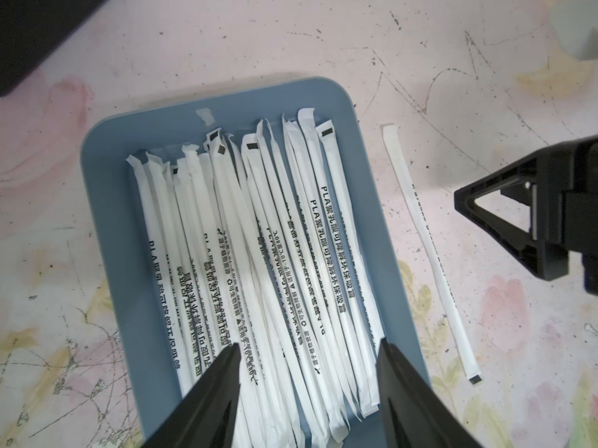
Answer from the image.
Relative to the camera, the storage box @ (x=111, y=232) sits at a depth of 0.171 metres.
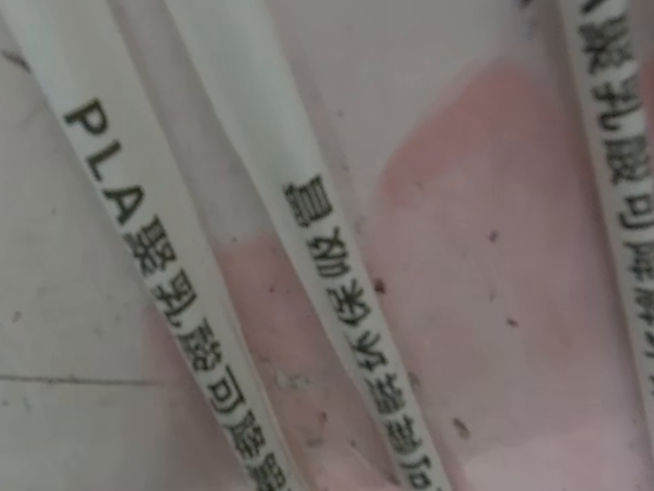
Relative to the camera, the spot at (x=333, y=13) sits at a depth of 0.088 metres.
